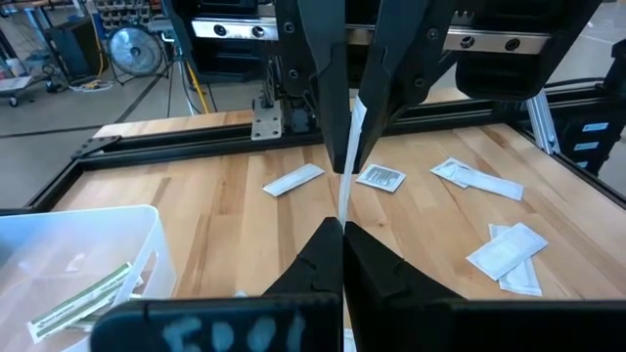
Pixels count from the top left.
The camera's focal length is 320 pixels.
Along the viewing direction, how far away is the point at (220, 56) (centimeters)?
18.1 cm.
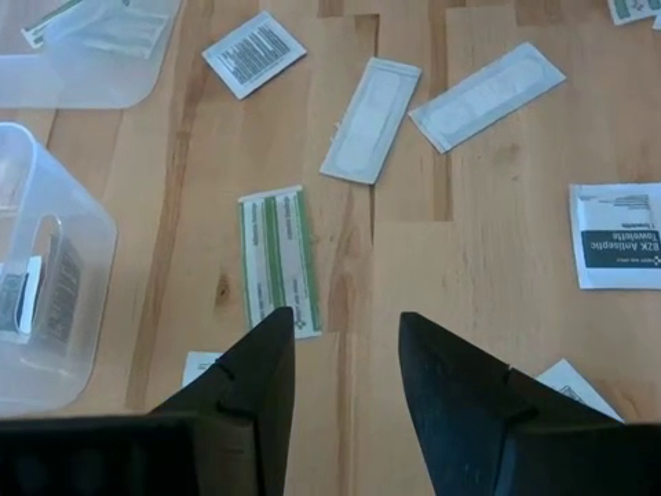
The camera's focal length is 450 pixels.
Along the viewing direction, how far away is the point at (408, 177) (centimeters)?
26.0 cm.
